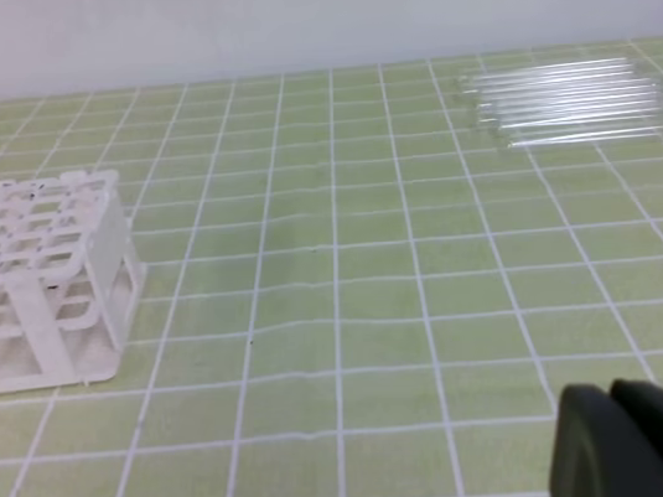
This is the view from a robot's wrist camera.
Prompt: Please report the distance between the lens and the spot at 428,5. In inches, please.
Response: 28.8 inches.

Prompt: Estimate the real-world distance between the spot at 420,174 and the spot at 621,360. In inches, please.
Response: 8.8 inches.

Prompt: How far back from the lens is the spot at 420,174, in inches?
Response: 21.2 inches.

